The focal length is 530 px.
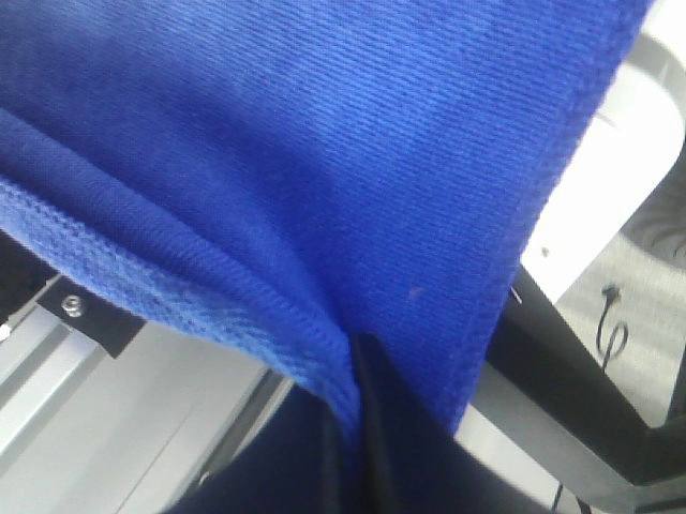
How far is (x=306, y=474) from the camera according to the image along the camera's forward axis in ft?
0.224

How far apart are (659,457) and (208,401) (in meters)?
0.241

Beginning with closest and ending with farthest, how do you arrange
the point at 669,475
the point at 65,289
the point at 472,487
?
the point at 472,487, the point at 669,475, the point at 65,289

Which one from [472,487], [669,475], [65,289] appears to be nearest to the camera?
[472,487]

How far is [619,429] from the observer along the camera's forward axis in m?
0.228

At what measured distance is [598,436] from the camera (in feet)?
0.743

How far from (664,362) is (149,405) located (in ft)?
4.689

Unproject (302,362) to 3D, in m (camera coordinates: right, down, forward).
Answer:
(-0.007, 0.022, 0.095)

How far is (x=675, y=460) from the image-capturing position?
0.213 meters

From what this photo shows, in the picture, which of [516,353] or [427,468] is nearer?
[427,468]

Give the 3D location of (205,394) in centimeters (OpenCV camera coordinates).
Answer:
(-8.5, 9.7, 33.3)

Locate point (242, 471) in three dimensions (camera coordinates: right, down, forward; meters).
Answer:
(-0.013, 0.030, 0.069)

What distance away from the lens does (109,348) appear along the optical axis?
0.284m

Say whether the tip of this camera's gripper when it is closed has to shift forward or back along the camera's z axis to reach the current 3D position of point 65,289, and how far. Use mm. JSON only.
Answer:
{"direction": "forward", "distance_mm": 171}

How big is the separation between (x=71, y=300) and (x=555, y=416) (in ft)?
0.798

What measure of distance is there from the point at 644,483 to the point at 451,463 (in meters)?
0.196

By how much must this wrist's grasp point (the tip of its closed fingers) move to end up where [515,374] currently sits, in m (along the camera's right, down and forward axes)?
(0.073, 0.027, 0.110)

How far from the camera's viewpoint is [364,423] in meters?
0.086

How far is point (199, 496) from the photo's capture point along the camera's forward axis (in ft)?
0.208

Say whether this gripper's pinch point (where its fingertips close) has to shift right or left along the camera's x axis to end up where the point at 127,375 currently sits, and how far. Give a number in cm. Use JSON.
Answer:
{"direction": "left", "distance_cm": 13.2}

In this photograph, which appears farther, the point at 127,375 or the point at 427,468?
the point at 127,375

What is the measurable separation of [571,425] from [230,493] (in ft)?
0.661

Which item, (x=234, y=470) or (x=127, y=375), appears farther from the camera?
(x=127, y=375)

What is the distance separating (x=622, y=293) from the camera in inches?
50.11

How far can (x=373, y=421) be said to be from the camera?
0.273 feet

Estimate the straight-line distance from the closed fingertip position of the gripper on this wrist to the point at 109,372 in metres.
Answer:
0.257

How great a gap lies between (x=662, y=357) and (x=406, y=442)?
5.078 ft
